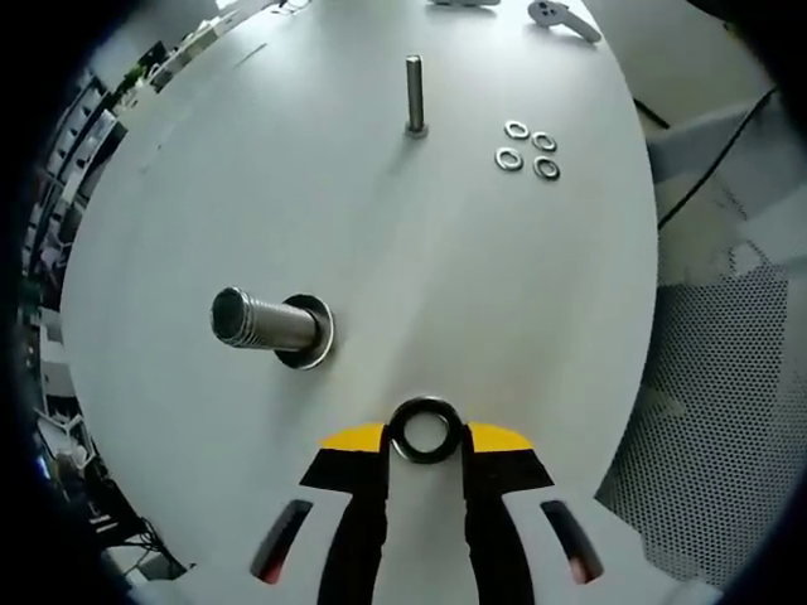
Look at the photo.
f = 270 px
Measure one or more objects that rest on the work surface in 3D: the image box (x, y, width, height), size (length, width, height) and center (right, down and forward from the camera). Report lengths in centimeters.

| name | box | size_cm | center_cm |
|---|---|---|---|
| thin metal bolt | [211, 287, 107, 63] | [2.1, 1.8, 6.7] | [-4.9, 1.0, 10.2] |

